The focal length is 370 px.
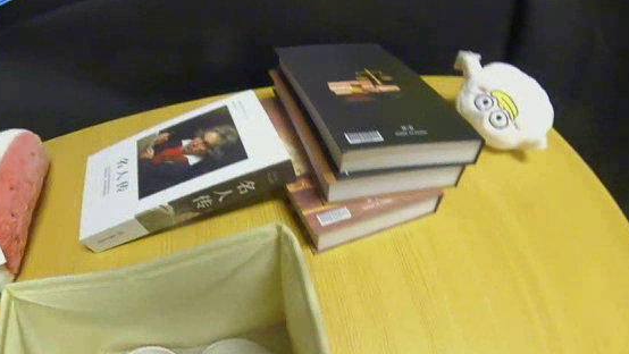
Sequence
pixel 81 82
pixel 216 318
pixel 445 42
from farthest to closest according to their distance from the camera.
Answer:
pixel 445 42
pixel 81 82
pixel 216 318

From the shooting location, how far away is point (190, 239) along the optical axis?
0.411 metres

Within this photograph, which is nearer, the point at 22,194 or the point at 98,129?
the point at 22,194

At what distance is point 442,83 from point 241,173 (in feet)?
1.664

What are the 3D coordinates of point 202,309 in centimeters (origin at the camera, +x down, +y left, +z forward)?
(11.0, 8.0, 24.7)

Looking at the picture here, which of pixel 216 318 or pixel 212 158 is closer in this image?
pixel 216 318

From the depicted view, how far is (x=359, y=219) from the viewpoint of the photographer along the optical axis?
0.393m

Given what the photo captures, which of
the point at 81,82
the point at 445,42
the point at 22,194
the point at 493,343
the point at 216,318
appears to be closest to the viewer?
the point at 216,318

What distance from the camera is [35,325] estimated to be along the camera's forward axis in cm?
18.7

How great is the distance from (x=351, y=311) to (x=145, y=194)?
0.269m

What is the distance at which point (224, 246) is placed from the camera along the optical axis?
0.698 ft

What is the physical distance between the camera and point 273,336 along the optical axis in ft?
0.954

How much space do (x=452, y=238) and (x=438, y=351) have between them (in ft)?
0.505

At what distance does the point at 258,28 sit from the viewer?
655 millimetres

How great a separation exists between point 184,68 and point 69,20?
242 millimetres

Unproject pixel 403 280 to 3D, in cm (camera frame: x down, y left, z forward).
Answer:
(12.0, -10.0, 38.0)

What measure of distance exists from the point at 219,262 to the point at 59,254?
1.100 feet

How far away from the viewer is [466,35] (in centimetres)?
79.9

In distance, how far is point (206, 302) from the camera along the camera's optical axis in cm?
24.2

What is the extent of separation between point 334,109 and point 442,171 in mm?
139

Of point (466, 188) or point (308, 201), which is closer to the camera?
point (308, 201)

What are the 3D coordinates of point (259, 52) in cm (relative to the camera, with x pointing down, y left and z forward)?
(-28.3, 8.8, 69.1)

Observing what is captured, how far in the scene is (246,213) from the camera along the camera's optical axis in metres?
0.439
